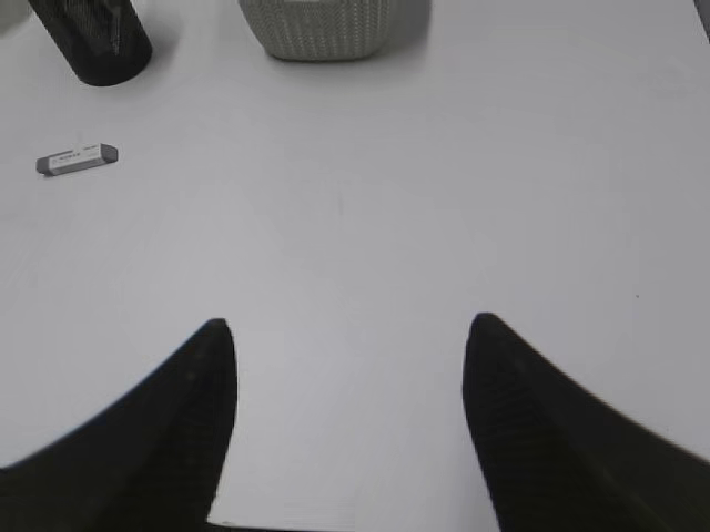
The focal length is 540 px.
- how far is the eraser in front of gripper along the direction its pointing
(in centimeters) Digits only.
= 35.3
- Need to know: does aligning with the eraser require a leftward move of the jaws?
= Yes
